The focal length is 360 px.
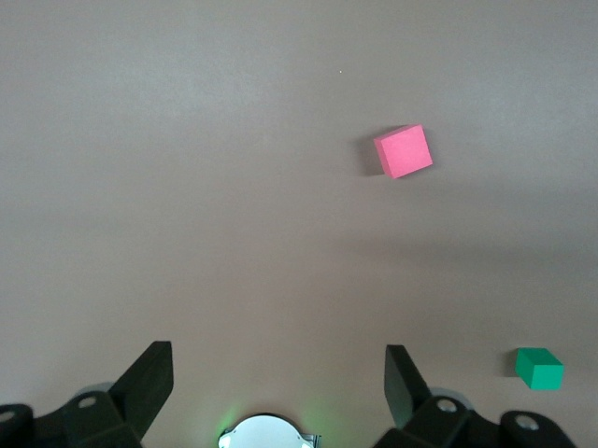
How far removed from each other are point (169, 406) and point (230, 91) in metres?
0.606

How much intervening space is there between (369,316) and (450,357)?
17.5 centimetres

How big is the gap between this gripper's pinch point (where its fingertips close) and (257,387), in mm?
589

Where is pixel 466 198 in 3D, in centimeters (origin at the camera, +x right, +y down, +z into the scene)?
(26.8, -4.8, 58.6)

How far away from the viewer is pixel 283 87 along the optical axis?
55.0 centimetres

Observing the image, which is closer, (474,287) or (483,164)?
(483,164)

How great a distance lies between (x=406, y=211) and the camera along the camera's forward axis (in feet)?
1.950

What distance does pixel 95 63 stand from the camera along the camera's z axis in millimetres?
548

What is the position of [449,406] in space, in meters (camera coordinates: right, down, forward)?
(0.043, 0.051, 0.103)

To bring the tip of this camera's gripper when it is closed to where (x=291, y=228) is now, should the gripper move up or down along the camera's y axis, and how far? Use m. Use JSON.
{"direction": "up", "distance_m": 0.062}

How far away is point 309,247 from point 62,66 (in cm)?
47.9

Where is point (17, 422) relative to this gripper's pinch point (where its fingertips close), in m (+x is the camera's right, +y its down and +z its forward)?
(-0.064, -0.011, -0.070)

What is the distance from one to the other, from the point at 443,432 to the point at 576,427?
846mm

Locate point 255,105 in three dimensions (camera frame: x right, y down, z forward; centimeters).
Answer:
(-7.2, -18.9, 55.8)

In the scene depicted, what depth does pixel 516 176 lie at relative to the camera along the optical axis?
22.61 inches

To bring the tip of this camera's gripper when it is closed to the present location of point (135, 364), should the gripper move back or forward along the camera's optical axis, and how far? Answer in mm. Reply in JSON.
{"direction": "back", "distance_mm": 35}

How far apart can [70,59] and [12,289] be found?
42.3 centimetres

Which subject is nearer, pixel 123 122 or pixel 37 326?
pixel 123 122

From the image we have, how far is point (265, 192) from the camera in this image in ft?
1.947

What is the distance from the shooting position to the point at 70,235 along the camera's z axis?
624 mm

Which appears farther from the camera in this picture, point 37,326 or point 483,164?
point 37,326

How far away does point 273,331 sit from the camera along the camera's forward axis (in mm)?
660

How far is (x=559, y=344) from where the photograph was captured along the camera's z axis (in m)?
0.650

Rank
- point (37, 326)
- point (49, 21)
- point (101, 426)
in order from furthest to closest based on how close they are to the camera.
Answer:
point (37, 326), point (49, 21), point (101, 426)

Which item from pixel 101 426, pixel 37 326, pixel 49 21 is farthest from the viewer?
pixel 37 326

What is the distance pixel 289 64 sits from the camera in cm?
54.1

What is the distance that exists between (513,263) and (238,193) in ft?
1.571
